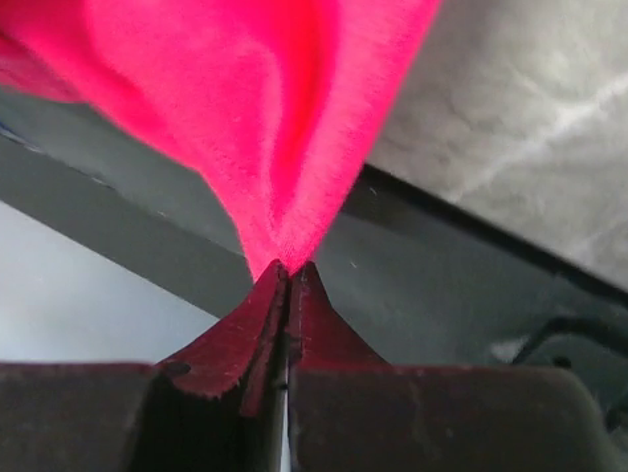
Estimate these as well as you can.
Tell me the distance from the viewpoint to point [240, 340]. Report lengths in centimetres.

~8.9 centimetres

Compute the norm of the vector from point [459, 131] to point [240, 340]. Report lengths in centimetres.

~10.1 centimetres

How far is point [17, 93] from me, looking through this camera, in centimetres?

~22.3 centimetres

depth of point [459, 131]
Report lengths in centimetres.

~15.7 centimetres

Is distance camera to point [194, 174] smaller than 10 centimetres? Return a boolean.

false

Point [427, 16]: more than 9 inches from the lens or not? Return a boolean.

false

